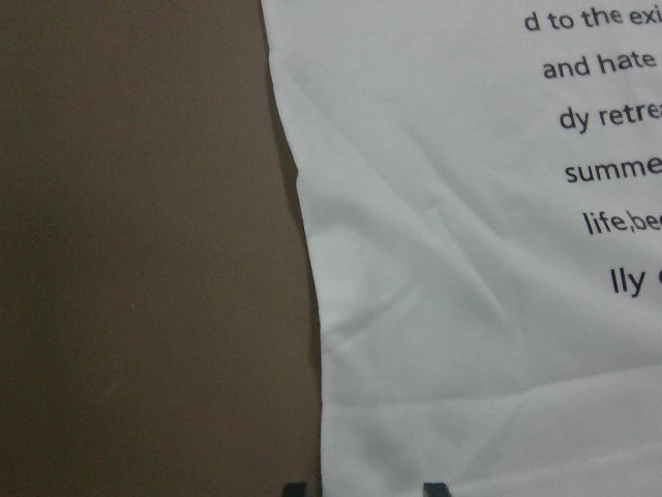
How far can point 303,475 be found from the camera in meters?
0.156

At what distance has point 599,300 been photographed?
6.86 inches

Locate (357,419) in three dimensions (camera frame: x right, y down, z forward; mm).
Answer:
(9, 56, 161)

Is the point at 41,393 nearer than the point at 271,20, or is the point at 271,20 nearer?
the point at 41,393

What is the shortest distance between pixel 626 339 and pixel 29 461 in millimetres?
205

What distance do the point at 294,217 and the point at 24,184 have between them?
96 mm

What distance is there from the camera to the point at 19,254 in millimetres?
164

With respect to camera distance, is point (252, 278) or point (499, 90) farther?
point (499, 90)

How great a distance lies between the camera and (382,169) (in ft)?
0.590

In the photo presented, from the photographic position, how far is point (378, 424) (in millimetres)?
161

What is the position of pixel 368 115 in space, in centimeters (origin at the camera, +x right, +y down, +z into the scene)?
(1.4, -5.2, 18.4)

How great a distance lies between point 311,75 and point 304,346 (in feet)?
0.338

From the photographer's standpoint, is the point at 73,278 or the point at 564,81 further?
the point at 564,81

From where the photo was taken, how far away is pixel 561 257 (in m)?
0.177

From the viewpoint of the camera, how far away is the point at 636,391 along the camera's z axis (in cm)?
16.9

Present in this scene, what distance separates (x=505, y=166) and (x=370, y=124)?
5.4cm

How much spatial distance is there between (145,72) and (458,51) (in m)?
0.123

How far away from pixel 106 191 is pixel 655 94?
21.9 cm

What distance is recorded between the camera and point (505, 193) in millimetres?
181

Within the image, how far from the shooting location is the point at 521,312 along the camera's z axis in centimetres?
17.1

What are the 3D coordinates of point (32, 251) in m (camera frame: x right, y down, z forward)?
(-0.103, 0.000, 0.165)
